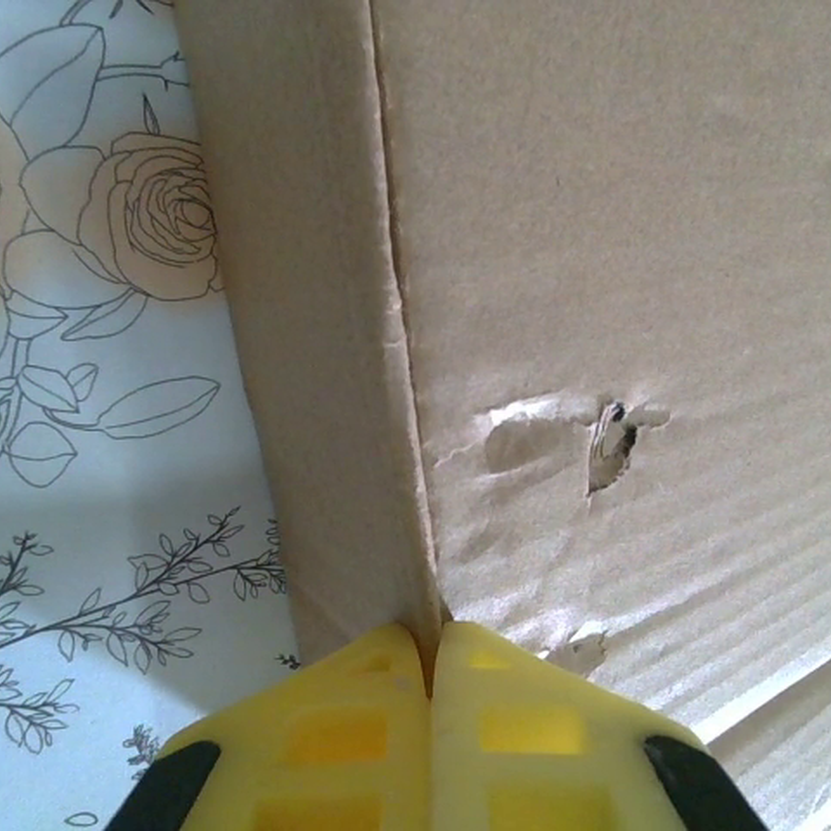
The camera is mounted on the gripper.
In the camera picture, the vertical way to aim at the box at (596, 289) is up.
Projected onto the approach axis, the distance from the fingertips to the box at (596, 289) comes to 0.05 meters.
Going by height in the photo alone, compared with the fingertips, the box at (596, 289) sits higher.
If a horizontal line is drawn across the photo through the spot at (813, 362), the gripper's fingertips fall below it.
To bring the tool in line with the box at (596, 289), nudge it right.
